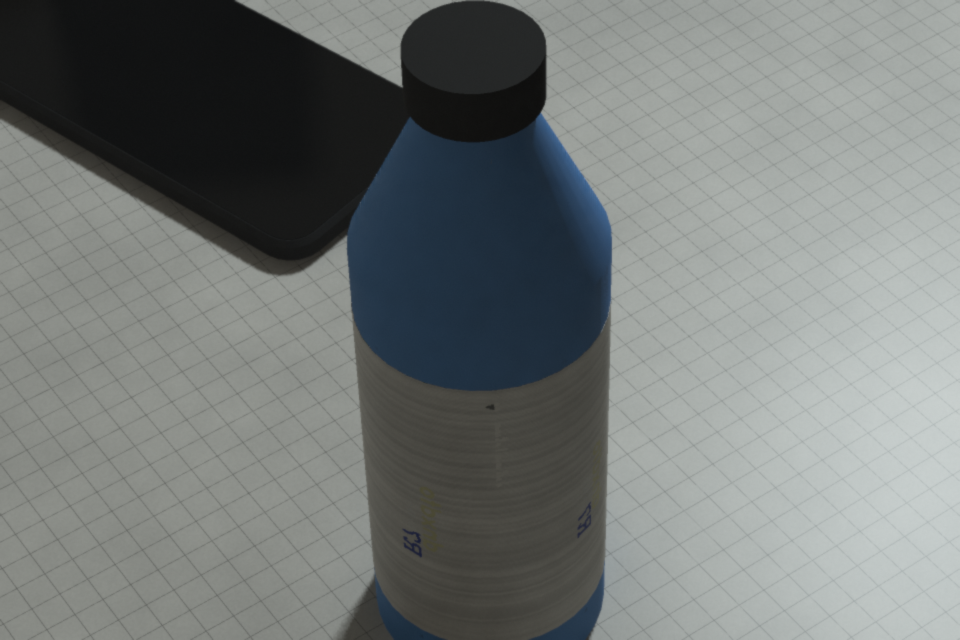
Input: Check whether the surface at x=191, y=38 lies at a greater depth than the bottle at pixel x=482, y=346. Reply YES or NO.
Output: YES
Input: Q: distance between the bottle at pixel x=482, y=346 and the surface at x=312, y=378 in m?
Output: about 0.167 m
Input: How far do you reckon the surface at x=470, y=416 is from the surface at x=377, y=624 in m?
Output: about 0.104 m
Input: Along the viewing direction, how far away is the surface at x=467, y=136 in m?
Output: about 0.498 m
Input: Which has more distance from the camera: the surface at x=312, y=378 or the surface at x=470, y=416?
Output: the surface at x=312, y=378
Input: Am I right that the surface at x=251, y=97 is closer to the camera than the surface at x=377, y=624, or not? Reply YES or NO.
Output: NO
